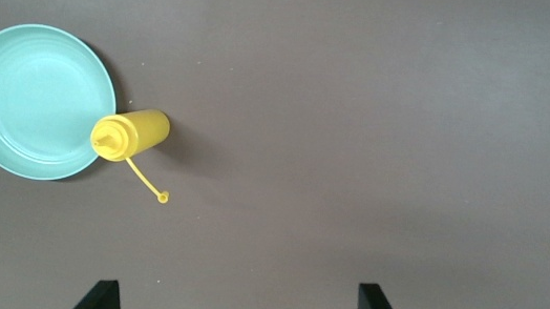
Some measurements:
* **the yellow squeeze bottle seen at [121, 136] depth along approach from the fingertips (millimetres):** 238
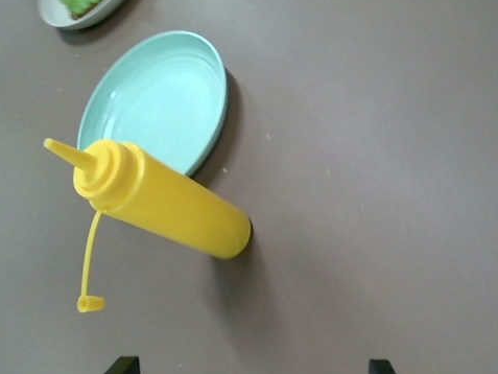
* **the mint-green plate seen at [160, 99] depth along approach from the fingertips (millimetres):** 306
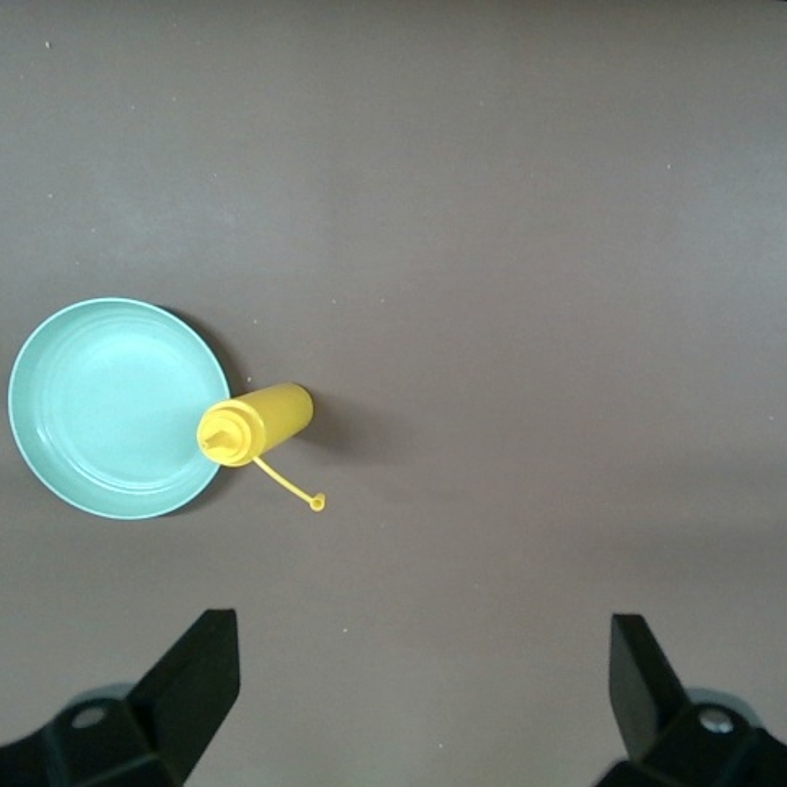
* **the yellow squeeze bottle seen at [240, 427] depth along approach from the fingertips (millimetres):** 273
